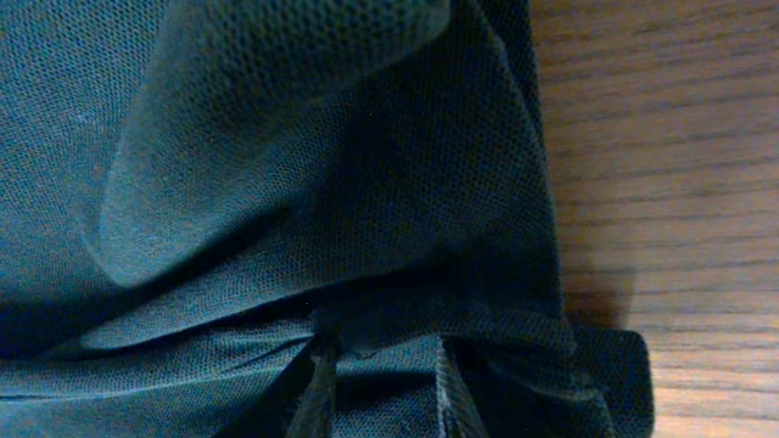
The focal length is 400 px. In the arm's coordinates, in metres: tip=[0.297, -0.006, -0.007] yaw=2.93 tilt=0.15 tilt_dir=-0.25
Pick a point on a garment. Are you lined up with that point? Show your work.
Garment: at (280, 263)
Going straight down, the gripper lands at: (385, 362)
Error right in the picture: about -0.022 m
Error up in the picture: about 0.027 m
Picture right, in the arm's axes = (cos(yaw), sin(yaw)) = (cos(2.93), sin(2.93)) = (-0.978, 0.210)
Picture up, in the arm's axes = (-sin(yaw), cos(yaw)) = (-0.210, -0.978)
Move = error right * picture right + error up * picture up = -0.022 * (-0.978, 0.210) + 0.027 * (-0.210, -0.978) = (0.016, -0.031) m
Goal = tip + move = (0.297, -0.006) + (0.016, -0.031) = (0.313, -0.037) m
Distance to move = sqrt(0.016^2 + (-0.031)^2) = 0.035 m
Lined up (within 0.02 m)? 0.035 >= 0.02, so no
